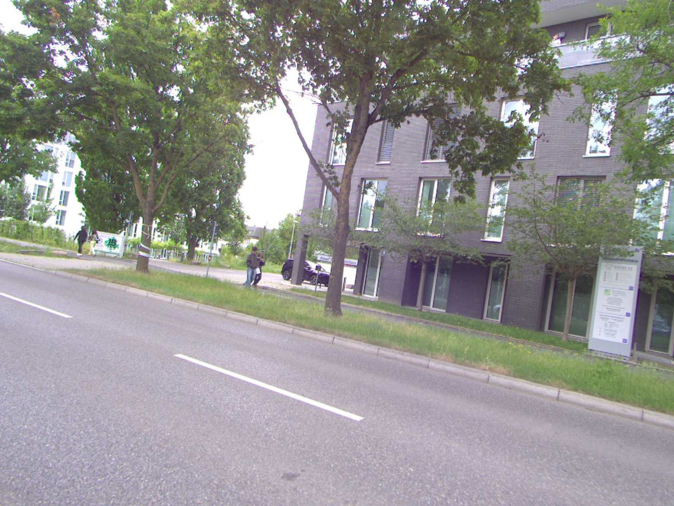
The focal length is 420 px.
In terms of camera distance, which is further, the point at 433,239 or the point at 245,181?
the point at 245,181

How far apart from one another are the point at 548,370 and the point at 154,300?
9.47 metres

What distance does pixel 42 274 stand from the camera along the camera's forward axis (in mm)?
13841

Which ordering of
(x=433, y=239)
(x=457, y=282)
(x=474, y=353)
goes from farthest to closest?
(x=457, y=282), (x=433, y=239), (x=474, y=353)

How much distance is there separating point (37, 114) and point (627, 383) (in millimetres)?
18265

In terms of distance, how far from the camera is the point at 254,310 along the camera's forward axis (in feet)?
33.3

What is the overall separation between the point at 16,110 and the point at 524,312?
19.1 metres

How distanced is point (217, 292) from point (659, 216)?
547 inches

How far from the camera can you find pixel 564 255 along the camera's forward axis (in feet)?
41.4

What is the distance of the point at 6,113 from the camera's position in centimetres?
1369

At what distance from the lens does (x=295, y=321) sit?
9.08 metres

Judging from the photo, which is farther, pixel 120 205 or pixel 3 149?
pixel 120 205

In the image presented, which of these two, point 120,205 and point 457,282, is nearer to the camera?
point 457,282

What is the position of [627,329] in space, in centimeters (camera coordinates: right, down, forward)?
(798, 201, 1104)

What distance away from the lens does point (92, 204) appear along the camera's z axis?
29.2 metres

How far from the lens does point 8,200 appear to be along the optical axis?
48.6 metres

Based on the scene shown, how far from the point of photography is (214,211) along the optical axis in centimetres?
3802

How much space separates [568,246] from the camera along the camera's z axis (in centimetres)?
1320

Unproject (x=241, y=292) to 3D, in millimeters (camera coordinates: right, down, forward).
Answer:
(-3429, 1357, 15072)

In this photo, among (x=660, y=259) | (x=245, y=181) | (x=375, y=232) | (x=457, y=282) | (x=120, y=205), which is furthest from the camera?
(x=245, y=181)

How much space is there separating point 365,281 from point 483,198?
26.7ft

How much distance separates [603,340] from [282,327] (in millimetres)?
9076

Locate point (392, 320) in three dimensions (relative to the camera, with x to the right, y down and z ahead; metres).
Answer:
(1.68, 1.97, 12.41)
